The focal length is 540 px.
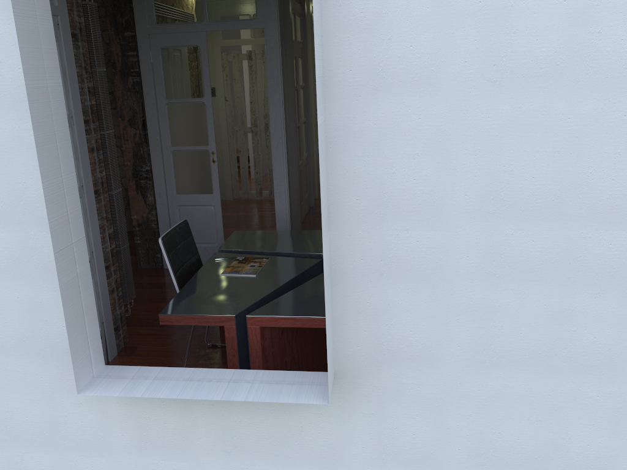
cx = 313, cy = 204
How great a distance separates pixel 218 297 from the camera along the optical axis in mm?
2906

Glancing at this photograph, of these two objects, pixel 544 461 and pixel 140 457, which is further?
pixel 140 457

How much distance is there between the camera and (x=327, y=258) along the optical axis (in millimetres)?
1907

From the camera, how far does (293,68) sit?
19.3ft

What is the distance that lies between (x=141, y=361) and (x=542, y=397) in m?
2.55

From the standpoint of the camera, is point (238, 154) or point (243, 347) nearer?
point (243, 347)

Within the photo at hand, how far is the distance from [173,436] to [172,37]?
352 centimetres

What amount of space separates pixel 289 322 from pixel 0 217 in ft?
4.39

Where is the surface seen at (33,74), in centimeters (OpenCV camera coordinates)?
(-93, -43, 179)

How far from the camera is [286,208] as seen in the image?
4.98 m

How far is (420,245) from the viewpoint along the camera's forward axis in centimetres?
193

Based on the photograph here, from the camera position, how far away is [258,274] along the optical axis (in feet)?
10.5

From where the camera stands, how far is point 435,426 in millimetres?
2102

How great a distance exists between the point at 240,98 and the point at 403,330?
242 inches

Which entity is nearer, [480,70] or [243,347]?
[480,70]

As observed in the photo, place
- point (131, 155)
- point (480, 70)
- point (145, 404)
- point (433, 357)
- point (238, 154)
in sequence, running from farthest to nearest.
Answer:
1. point (238, 154)
2. point (131, 155)
3. point (145, 404)
4. point (433, 357)
5. point (480, 70)

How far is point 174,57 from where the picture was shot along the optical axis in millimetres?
4782

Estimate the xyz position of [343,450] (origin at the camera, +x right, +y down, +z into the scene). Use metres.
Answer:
(0.12, 0.99, 2.18)

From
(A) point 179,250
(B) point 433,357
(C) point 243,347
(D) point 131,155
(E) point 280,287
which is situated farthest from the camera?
(D) point 131,155

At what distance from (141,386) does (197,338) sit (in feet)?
6.01

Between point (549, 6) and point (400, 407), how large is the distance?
1515 millimetres

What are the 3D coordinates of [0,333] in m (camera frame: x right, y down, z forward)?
(-1.30, 0.53, 2.25)

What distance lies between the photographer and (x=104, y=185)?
3.55 m
